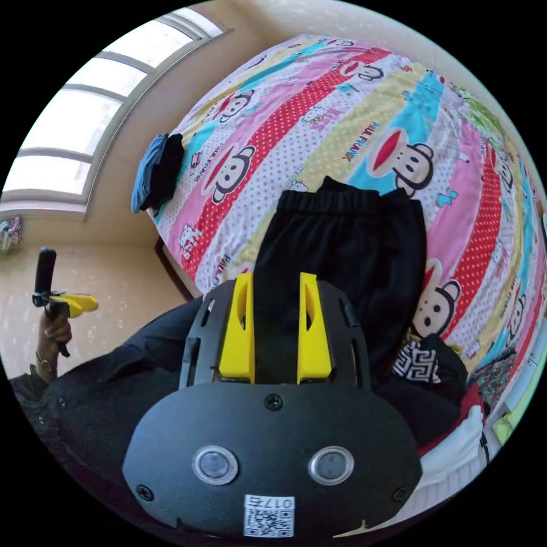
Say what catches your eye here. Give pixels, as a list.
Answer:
- black-and-white patterned garment (419, 364)
- black pants (348, 244)
- striped cartoon bedspread (319, 113)

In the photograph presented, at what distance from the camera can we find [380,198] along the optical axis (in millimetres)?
324

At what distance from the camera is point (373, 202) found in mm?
319

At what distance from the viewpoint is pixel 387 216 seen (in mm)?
325
